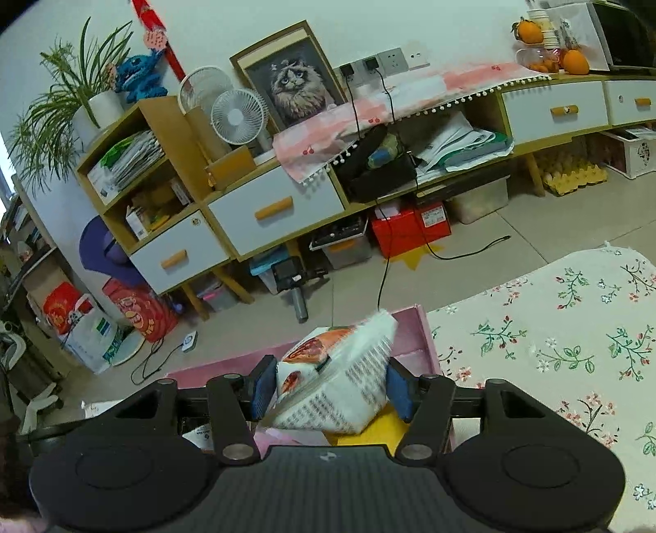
<question>Give the depth of the point at column 440, row 92 relative to the camera. Measure in millimetres. Format: JSON</question>
<answer>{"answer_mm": 646}</answer>
<question>I'd like the distance from the camera to the floral mat at column 574, row 349. Measure in millimetres. Format: JSON</question>
<answer>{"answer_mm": 155}</answer>
<question>Work out how far the point at column 147, row 279 is from the camera's viewpoint. Measure in millimetres. Format: JSON</question>
<answer>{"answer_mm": 969}</answer>
